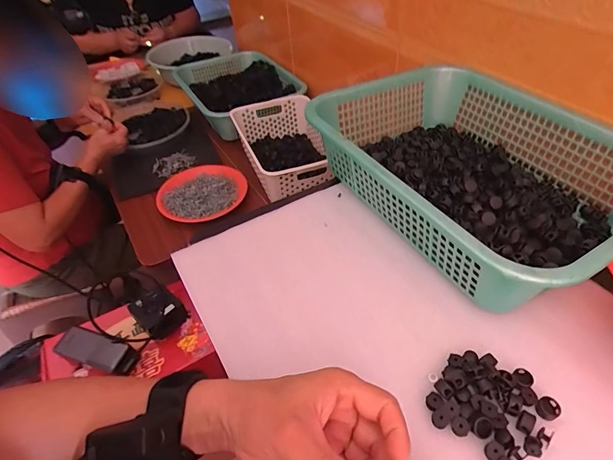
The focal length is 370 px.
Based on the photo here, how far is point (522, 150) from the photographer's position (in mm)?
529

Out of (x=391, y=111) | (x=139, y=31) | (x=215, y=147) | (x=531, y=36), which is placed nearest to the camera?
(x=531, y=36)

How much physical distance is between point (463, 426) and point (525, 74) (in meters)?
0.479

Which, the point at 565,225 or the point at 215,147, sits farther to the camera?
the point at 215,147

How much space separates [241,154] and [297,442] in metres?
0.884

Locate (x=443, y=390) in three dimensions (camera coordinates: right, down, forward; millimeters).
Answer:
(118, 137, 312)

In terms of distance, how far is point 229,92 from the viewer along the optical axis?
1184 mm

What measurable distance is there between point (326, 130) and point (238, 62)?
3.005 feet

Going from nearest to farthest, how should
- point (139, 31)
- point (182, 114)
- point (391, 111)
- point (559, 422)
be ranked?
point (559, 422), point (391, 111), point (182, 114), point (139, 31)

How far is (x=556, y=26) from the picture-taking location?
1.484ft

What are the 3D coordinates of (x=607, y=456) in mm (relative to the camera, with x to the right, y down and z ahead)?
(233, 175, 274)

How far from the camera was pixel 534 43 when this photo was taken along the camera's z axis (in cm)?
48.5

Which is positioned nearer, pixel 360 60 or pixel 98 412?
pixel 98 412

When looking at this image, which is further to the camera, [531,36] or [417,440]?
[531,36]

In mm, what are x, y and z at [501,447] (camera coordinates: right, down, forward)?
(152, 169, 280)

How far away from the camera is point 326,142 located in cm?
50.4

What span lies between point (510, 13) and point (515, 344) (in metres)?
0.442

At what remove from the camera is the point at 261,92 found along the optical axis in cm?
116.9

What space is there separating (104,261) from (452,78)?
93.3 cm

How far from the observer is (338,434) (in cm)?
27.5

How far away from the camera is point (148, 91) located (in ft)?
4.574

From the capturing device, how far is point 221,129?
3.365 ft

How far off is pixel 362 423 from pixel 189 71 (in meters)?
1.254
